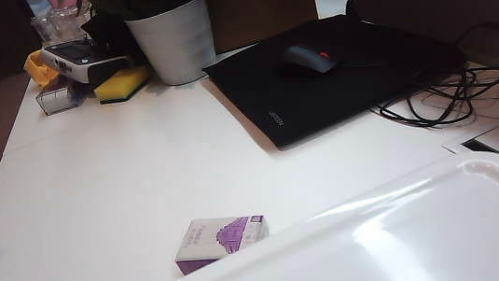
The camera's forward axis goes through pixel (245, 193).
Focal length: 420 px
Q: Where is the potted plant located with respect to the camera? Answer as x, y, z in centimeters, with axes x right, y down, z forward.
A: [-14.4, -32.7, 73.6]
Q: What are the camera-frame x, y, z coordinates of the mouse, in centimeters? The axes are x right, y down, z forward.
A: [9.7, -19.3, 61.0]
